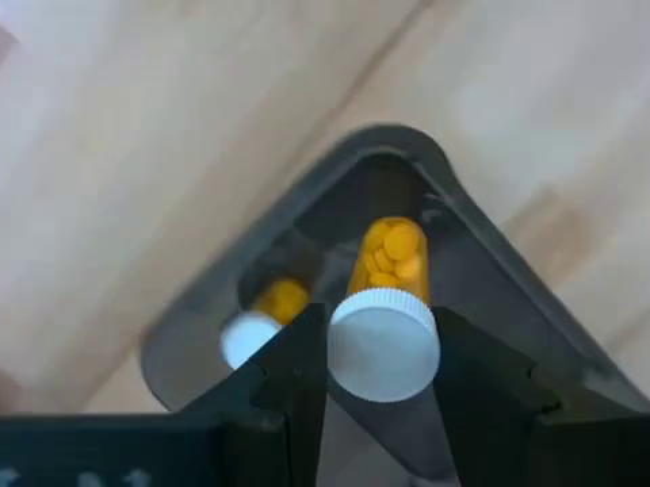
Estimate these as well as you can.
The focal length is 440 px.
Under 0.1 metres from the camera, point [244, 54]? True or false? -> False
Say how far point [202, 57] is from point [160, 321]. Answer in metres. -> About 0.146 metres, straight-line.
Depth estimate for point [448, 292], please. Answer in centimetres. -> About 23.1 centimetres from the camera.
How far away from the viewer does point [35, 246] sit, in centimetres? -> 25.3 centimetres or so.
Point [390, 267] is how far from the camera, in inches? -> Roughly 4.8 inches from the viewpoint.
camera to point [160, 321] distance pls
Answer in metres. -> The camera is 0.256 metres from point [160, 321].
